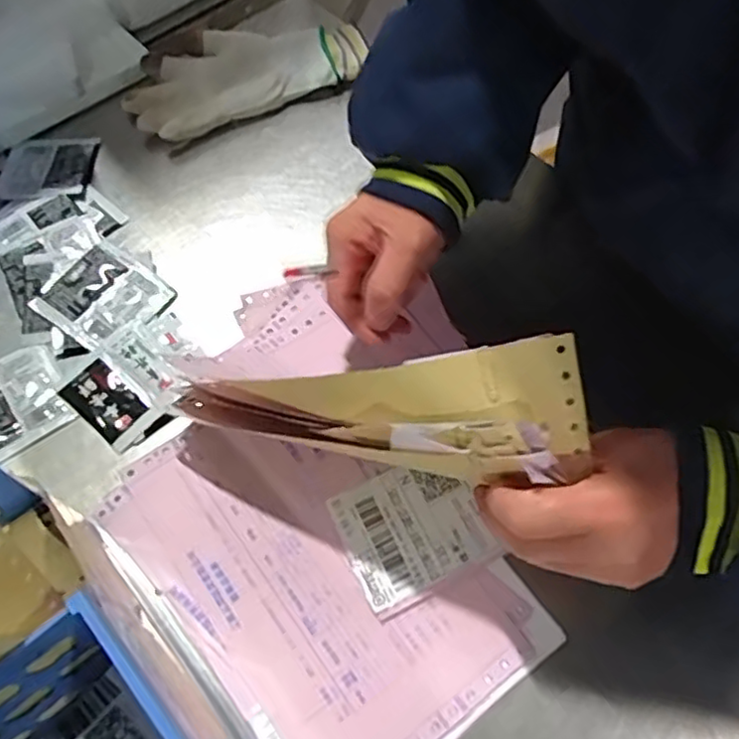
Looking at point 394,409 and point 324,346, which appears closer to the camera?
point 394,409

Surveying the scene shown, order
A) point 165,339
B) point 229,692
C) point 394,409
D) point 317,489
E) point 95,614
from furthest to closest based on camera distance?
point 165,339
point 317,489
point 229,692
point 394,409
point 95,614

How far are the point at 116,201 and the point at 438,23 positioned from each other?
306 mm

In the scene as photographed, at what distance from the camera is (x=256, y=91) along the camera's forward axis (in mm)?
569

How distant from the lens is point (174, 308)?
495mm

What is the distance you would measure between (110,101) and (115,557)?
404mm

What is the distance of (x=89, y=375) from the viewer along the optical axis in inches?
17.98

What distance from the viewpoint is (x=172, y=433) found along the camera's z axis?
441mm

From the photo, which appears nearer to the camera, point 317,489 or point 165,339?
point 317,489

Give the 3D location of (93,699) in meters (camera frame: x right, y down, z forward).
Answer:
(-0.149, 0.179, 0.357)

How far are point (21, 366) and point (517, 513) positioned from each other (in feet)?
1.187

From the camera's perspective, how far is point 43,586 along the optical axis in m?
0.294

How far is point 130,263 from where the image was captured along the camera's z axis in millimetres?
498

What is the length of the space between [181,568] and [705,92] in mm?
360

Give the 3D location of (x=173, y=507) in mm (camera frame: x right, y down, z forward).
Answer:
(-125, 87, 419)

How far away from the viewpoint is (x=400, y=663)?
37.6 cm

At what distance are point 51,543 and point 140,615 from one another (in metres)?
0.082

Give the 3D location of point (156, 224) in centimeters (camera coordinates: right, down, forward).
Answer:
(-16.8, -11.4, 52.0)

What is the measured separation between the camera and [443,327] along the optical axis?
1.560 ft

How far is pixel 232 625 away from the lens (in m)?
0.385

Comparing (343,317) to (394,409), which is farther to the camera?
(343,317)

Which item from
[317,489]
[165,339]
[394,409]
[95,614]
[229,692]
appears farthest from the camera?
[165,339]

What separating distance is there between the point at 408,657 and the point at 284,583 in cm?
8.4
